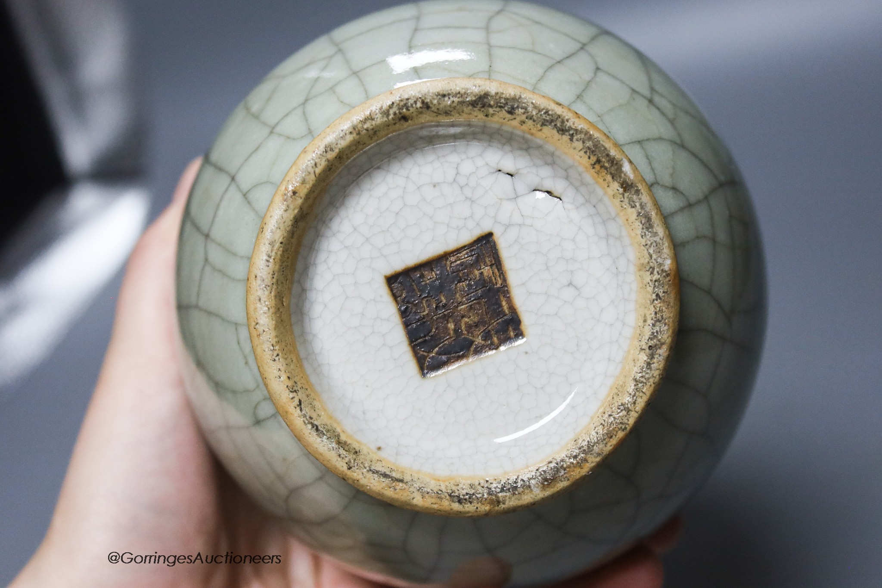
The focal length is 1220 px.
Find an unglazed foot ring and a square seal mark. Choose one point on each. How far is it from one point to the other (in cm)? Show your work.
Unglazed foot ring: at (469, 294), depth ≈ 24.5 cm
Square seal mark: at (457, 307), depth ≈ 24.6 cm
Gap across the image ≈ 0.4 cm
Depth gap = 24.6 − 24.5 = 0.1 cm
Distance = √(gap across the image² + depth gap²) = √(0.4² + 0.1²) = 0.4 cm
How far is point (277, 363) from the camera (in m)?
0.24
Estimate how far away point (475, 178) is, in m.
0.24
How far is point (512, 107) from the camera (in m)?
0.23
